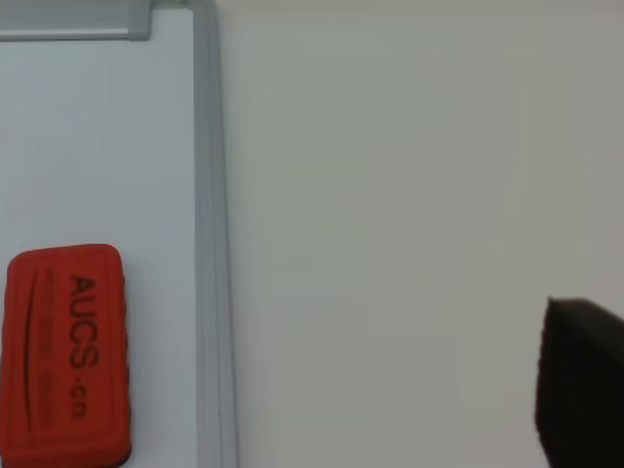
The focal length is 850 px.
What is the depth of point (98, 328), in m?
0.389
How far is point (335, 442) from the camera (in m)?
0.377
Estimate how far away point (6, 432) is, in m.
0.357
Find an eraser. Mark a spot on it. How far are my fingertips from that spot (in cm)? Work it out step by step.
Where the fingertips would meet: pixel (210, 345), depth ≈ 12.0 cm
Eraser: pixel (62, 348), depth ≈ 38.3 cm
Ahead = object depth − fingertip depth = 38.3 − 12.0 = 26.3 cm
Right of the fingertips ≈ -6.1 cm
Down from the fingertips ≈ 6.6 cm
Straight-line distance = √(ahead² + right² + down²) = √(26.3² + (-6.1)² + 6.6²) = 27.8 cm
